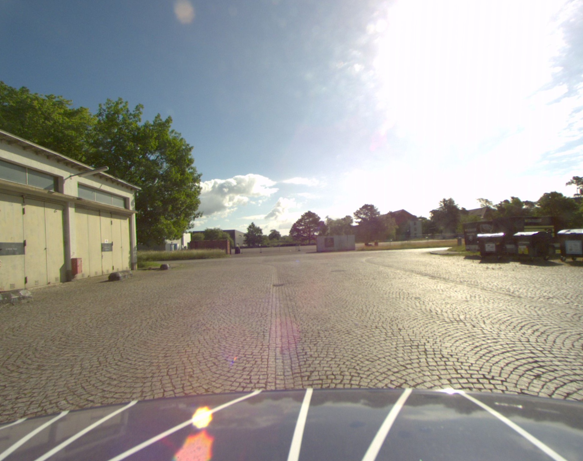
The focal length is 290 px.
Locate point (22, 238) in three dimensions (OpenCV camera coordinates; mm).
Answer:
(-10223, 346, 11972)

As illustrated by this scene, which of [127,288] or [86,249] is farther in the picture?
[86,249]

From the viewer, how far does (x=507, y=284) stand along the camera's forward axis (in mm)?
8942

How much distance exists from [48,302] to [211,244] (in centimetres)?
4013

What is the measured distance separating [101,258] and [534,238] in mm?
22296

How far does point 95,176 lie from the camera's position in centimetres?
1624

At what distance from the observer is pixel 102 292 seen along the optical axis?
37.7 ft

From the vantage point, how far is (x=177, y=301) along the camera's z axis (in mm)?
9215

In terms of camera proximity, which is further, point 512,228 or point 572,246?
point 512,228

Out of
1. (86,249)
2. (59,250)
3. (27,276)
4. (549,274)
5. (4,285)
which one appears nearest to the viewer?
(549,274)

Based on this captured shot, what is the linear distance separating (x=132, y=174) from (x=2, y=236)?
630 inches

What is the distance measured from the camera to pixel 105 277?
1687cm

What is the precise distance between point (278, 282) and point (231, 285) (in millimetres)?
2088

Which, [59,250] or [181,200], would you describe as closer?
[59,250]

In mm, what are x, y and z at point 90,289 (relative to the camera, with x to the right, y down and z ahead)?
(-8035, 2416, 12343)

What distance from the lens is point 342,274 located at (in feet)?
44.1

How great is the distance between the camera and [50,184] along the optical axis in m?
14.1

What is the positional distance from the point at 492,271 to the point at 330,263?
1022 cm

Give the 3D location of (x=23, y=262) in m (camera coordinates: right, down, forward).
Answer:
(-10.16, 1.27, 11.91)

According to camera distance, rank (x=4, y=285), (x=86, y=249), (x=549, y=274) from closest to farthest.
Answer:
(x=549, y=274) → (x=4, y=285) → (x=86, y=249)

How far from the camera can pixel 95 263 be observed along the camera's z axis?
1632 centimetres

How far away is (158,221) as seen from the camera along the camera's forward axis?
79.1ft

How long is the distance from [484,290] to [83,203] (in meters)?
17.4
